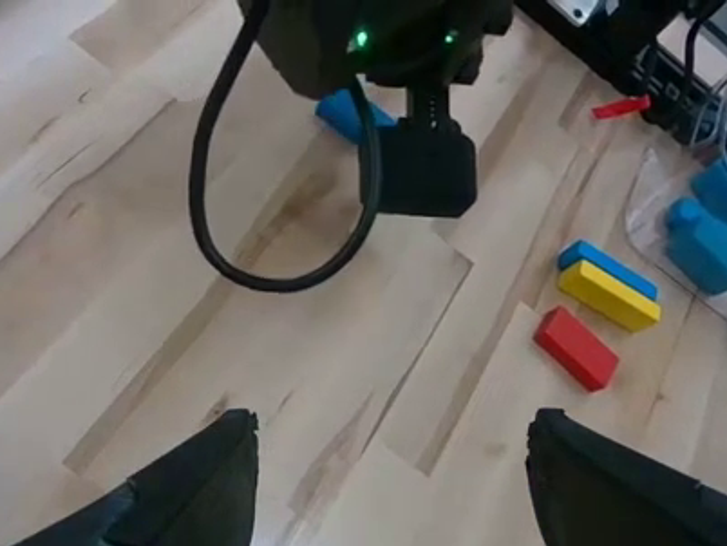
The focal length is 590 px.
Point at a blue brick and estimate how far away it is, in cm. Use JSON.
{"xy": [717, 187], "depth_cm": 52.3}
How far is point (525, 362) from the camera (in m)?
0.415
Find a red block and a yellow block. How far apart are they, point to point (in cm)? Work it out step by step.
Red block: at (563, 335), depth ~ 41.8 cm
Yellow block: at (586, 282), depth ~ 43.5 cm
Offset across the image ~ 4.6 cm
Depth offset = 43.5 - 41.8 = 1.7 cm
Straight-line distance = sqrt(offset across the image**2 + depth offset**2) = sqrt(4.6**2 + 1.7**2) = 4.9 cm
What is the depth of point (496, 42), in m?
0.523
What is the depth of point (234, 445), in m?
0.087
